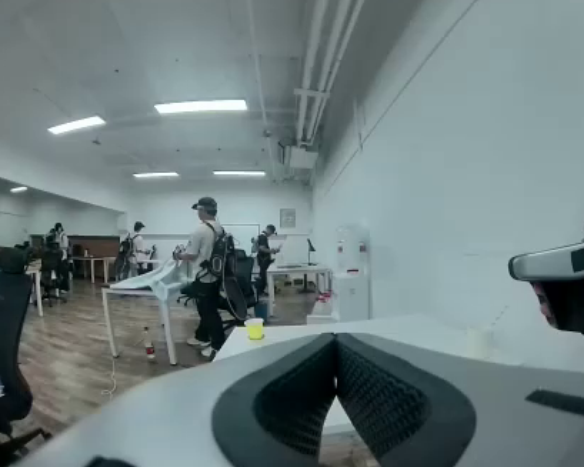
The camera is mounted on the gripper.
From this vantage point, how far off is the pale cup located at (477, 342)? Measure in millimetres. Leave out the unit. 434
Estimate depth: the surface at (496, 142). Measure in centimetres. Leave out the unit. 53.4
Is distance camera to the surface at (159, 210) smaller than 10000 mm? yes
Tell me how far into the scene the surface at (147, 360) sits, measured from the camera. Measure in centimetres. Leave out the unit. 185.5
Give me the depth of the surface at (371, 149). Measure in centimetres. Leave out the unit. 173.4
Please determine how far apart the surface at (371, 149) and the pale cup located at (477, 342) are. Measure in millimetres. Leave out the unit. 1694
